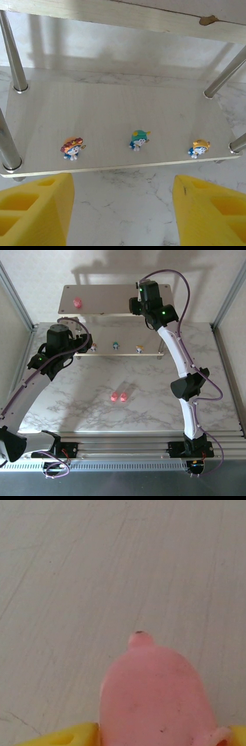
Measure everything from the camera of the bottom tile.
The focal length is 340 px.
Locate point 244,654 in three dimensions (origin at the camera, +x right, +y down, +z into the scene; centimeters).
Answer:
(4.1, 1.1, 11.2)

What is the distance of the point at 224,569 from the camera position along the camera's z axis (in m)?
0.134

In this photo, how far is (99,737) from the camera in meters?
0.090

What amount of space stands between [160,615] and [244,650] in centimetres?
3.3

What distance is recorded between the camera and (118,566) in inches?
5.76

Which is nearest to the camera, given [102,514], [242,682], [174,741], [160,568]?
[174,741]

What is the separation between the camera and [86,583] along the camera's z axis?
14.4 centimetres

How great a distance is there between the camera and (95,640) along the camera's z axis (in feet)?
0.417

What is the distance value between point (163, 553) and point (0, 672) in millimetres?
79

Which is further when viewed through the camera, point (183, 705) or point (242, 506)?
point (242, 506)

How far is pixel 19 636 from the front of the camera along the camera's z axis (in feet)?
0.442

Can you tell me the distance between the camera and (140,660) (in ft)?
0.294

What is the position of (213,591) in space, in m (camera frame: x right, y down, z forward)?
(0.035, -0.012, 0.129)

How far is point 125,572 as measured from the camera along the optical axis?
0.144 metres

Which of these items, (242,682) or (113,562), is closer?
(242,682)

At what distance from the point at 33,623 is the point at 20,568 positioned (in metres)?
0.033

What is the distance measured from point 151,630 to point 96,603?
0.026 meters

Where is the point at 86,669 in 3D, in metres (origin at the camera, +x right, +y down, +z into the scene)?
(-0.012, 0.016, 0.121)

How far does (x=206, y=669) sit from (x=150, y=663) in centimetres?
3.1

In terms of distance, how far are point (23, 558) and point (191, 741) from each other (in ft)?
0.390

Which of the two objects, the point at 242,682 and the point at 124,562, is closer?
the point at 242,682

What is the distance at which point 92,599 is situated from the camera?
13.9 centimetres

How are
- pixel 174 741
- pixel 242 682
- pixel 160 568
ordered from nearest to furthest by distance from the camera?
1. pixel 174 741
2. pixel 242 682
3. pixel 160 568
